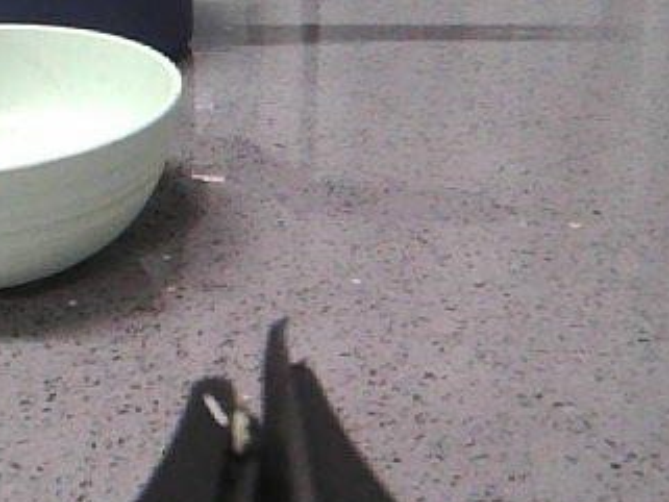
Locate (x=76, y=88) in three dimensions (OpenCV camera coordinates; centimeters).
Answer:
(-9.5, -6.0, 36.8)

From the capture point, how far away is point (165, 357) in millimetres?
279

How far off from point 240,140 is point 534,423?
0.668ft

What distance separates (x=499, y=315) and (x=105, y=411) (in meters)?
0.116

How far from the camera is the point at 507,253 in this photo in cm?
33.5

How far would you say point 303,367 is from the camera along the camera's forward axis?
11.5 cm

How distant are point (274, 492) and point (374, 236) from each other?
254mm

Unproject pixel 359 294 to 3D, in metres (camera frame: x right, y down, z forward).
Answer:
(0.007, 0.013, 0.310)

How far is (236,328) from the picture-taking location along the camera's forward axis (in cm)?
29.3

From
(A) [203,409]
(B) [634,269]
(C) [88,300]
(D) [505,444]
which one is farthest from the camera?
(B) [634,269]

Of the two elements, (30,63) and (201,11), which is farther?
(201,11)

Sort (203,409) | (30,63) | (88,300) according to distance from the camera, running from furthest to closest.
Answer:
(30,63)
(88,300)
(203,409)

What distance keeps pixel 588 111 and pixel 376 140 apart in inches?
3.95

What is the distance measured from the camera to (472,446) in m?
0.249

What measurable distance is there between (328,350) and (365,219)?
0.083 metres

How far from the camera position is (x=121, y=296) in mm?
306

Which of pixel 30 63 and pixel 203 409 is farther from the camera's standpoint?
pixel 30 63

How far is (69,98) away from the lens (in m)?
0.369

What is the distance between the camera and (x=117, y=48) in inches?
14.05

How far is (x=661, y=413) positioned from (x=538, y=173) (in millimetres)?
147

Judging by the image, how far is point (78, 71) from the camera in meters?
0.366

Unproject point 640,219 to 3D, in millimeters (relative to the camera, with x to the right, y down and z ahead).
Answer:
(104, -11, 358)
